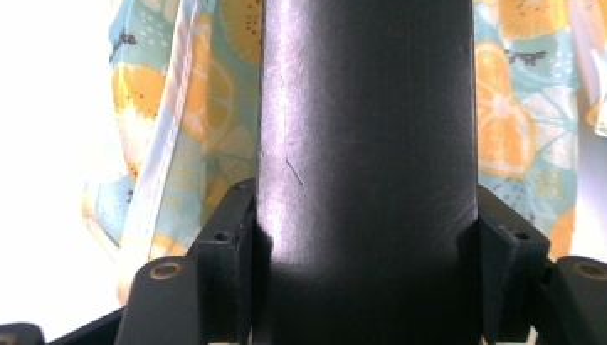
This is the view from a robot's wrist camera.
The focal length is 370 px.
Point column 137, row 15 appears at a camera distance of 13 cm.
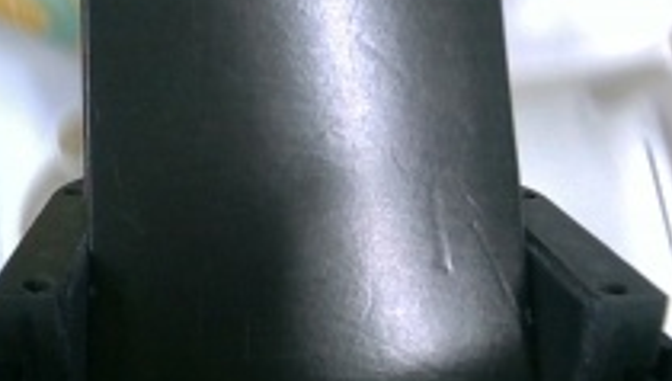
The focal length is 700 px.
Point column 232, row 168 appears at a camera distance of 8 cm.
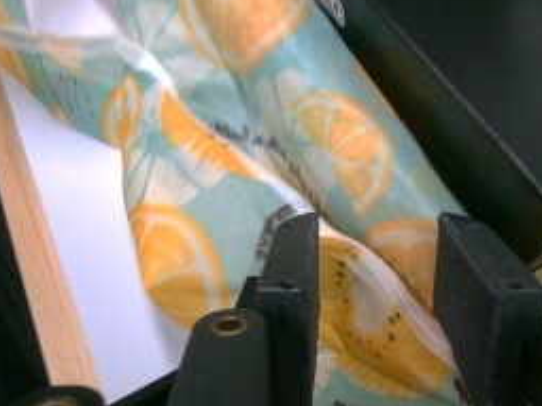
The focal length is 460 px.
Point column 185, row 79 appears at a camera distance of 15 cm.
